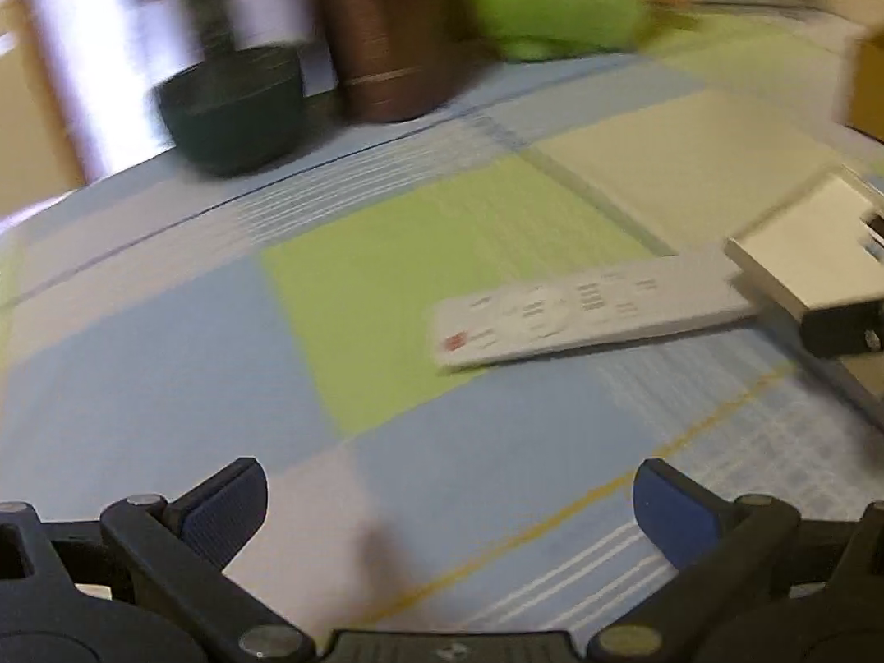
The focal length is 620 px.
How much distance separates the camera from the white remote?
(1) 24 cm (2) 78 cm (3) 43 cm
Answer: (1)
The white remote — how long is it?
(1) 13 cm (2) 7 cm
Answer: (1)
